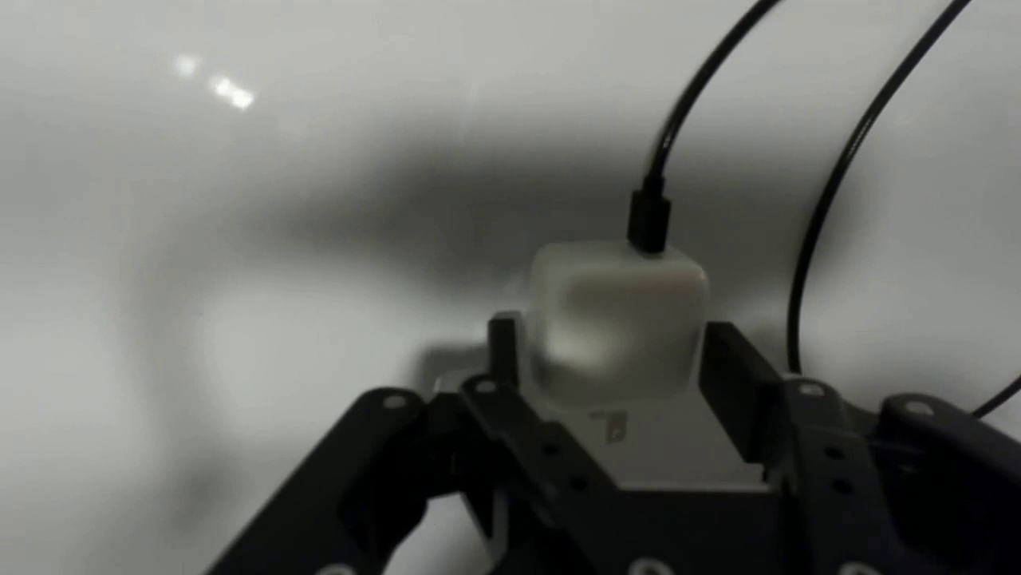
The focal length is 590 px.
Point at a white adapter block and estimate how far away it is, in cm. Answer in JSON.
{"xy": [618, 319], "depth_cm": 15.3}
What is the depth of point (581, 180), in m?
0.172
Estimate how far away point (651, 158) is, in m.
0.179
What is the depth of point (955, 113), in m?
0.215
